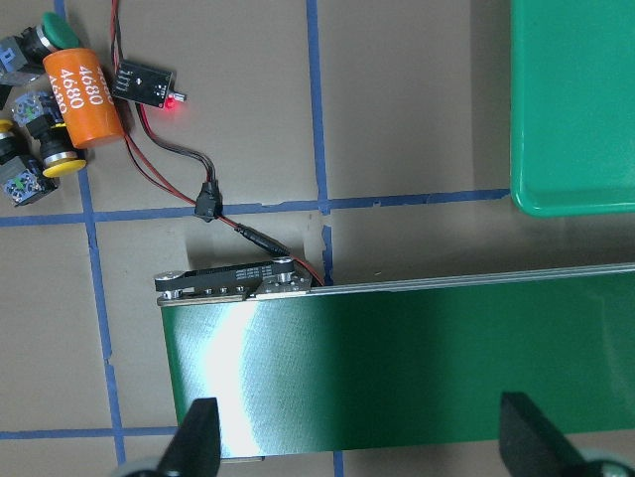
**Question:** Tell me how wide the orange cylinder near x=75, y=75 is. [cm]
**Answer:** About 4.6 cm.

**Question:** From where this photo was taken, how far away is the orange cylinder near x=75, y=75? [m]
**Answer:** Somewhere near 0.414 m.

